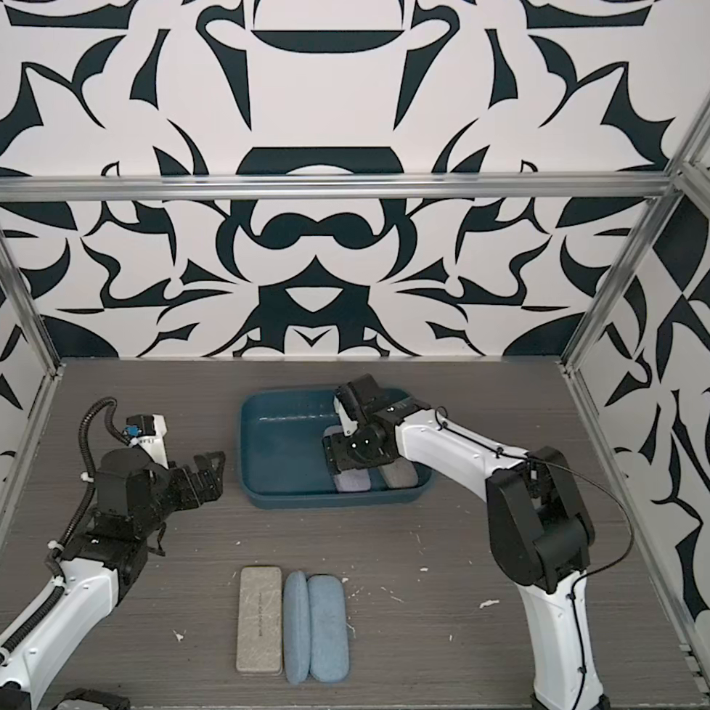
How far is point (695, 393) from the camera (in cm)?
91.2
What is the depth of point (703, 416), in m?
0.879
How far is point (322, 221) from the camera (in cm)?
102.3
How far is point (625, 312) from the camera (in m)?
1.098
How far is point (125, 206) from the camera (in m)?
0.986
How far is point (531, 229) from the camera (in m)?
1.037
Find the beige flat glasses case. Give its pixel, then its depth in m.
(259, 620), 0.839 m
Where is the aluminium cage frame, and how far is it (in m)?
(418, 181), 0.973 m
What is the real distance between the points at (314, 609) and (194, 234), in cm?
70.5
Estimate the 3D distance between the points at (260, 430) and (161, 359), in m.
0.321
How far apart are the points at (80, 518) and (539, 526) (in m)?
0.516
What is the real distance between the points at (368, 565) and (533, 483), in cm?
38.4
